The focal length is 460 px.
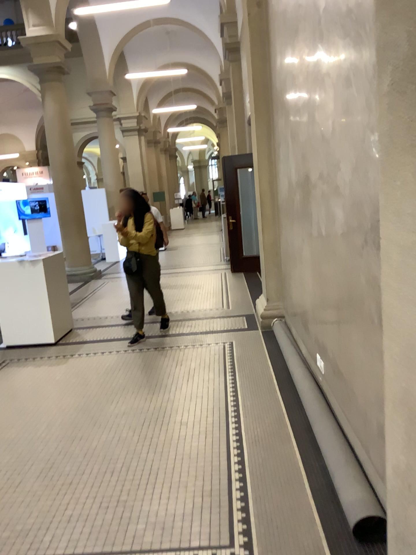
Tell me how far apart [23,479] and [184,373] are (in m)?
1.65

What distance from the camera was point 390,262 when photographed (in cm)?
117

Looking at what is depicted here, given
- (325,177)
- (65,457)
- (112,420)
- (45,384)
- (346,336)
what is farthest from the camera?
(45,384)

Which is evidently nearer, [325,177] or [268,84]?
[325,177]

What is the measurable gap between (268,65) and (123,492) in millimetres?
3604

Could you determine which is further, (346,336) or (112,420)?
(112,420)

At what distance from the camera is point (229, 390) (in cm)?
361

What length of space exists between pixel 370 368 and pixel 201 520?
3.59 feet

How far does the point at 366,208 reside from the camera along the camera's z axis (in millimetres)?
1852

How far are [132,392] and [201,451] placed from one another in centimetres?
111

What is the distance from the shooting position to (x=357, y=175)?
1967 millimetres

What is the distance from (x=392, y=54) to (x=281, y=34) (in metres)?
2.81

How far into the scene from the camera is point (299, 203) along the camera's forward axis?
11.8 feet

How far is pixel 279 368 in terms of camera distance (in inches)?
155

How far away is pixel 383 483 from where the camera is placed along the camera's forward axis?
1987 mm

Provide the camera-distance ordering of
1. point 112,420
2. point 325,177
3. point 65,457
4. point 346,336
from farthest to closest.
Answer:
point 112,420 → point 65,457 → point 325,177 → point 346,336

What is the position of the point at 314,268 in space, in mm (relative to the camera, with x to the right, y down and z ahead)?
(726, -48, 3162)

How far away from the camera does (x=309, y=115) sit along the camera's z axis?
2832mm

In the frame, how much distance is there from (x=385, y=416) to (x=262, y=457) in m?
1.51

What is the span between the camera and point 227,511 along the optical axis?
2250 mm

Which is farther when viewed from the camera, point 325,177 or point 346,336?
point 325,177

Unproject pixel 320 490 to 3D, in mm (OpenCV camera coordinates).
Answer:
(566, 1083, 2322)

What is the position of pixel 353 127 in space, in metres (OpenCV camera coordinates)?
(0.62, -0.64, 1.98)
